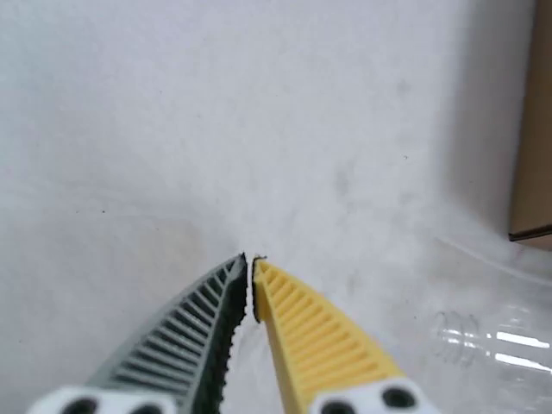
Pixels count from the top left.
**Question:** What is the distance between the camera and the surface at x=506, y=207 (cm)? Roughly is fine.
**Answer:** 18

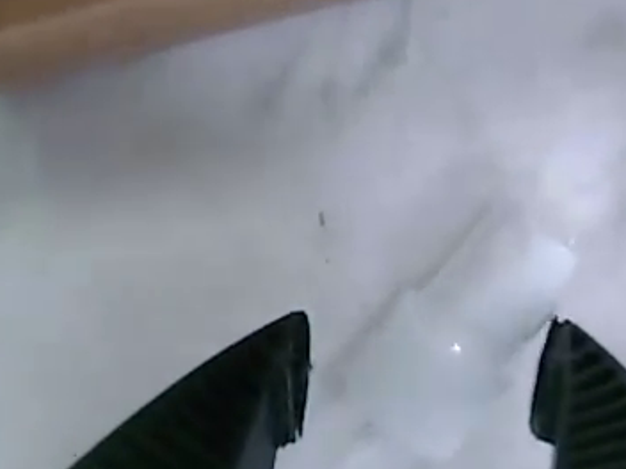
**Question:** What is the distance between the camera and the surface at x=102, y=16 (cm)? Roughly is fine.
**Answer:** 10

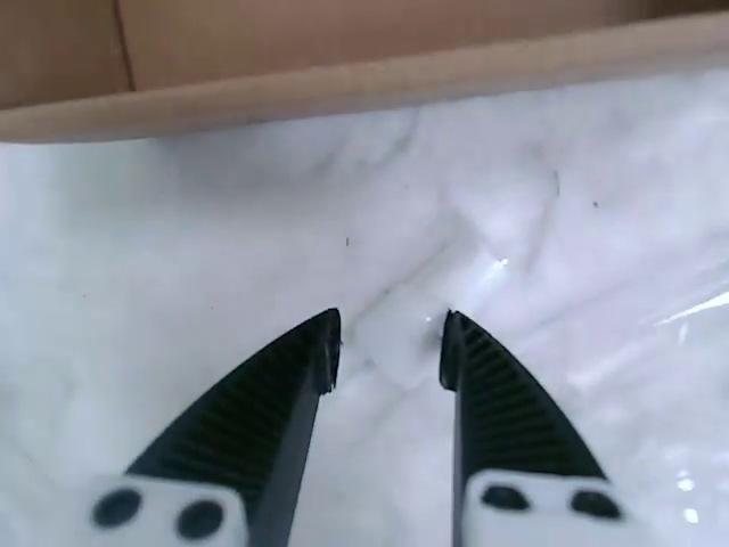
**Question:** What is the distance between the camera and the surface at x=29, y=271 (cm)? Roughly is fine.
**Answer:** 17

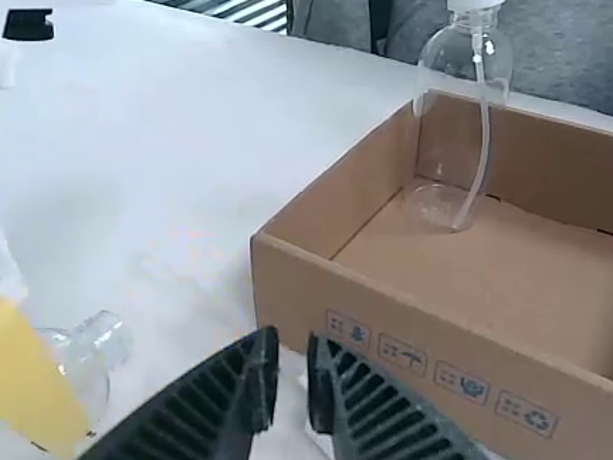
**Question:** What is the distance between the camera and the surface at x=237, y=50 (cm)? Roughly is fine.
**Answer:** 50

